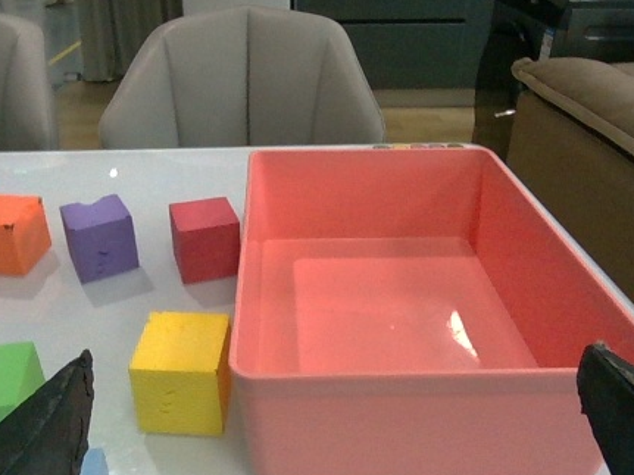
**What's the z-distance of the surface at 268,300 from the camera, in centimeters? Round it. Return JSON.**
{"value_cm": 55}

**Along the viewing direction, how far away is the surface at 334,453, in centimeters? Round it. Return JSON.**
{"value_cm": 36}

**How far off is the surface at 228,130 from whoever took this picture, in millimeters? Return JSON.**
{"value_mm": 1071}

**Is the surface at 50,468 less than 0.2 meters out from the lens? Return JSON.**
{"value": true}

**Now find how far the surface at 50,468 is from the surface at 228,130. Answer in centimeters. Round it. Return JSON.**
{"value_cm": 103}

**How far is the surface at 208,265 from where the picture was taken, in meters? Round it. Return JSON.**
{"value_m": 0.56}

